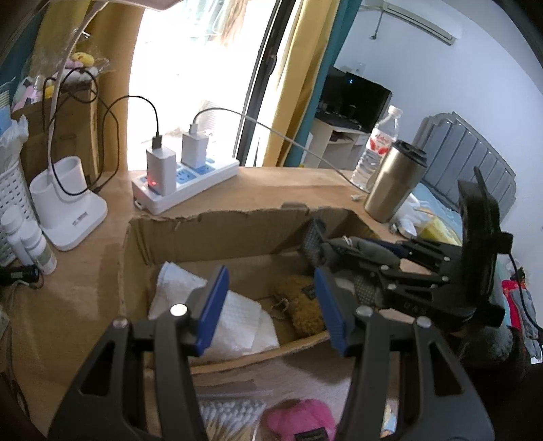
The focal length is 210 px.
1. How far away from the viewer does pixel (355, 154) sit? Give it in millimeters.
approx. 1662 millimeters
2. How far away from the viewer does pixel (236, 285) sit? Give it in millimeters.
approx. 210 millimeters
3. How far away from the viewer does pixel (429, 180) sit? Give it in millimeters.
approx. 1627 millimeters
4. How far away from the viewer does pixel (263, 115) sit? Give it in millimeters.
approx. 1100 millimeters
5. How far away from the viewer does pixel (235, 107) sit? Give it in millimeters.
approx. 1163 millimeters
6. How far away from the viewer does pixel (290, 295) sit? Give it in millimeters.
approx. 189 millimeters
